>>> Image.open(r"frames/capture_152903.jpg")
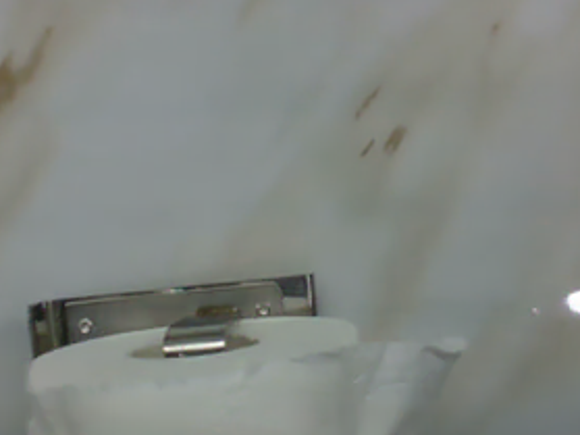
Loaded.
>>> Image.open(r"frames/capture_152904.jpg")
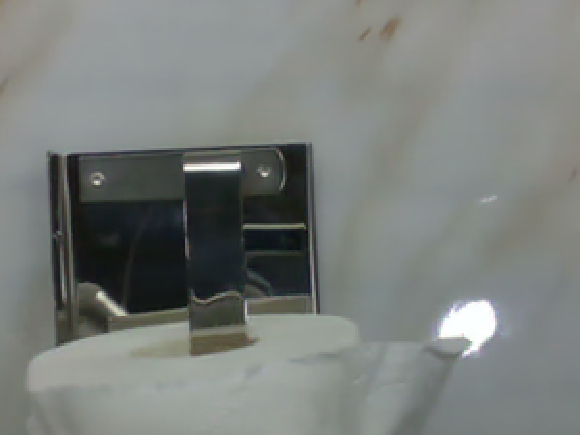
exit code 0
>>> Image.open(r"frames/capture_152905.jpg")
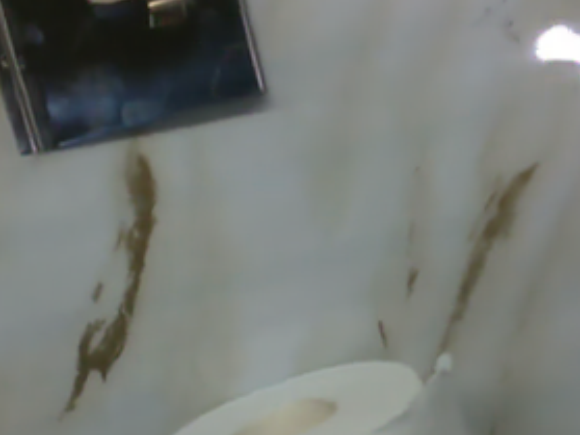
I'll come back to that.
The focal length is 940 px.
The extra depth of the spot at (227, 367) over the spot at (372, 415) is 0.078 meters.
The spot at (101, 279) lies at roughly 0.380 meters from the camera.
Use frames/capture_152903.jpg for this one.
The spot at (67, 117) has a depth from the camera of 0.340 meters.
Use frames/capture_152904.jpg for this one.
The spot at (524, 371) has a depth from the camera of 0.385 meters.
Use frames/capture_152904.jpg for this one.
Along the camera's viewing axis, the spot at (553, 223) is 0.388 meters out.
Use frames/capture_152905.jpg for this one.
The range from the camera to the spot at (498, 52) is 0.382 meters.
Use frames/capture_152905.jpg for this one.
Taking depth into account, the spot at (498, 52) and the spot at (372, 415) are 0.159 meters apart.
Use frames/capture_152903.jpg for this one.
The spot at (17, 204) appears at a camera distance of 0.337 meters.
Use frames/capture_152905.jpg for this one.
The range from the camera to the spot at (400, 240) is 0.387 meters.
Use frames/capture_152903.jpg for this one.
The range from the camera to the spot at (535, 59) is 0.358 meters.
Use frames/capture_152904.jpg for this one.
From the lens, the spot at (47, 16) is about 0.354 meters away.
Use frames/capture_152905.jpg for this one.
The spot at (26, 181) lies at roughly 0.375 meters from the camera.
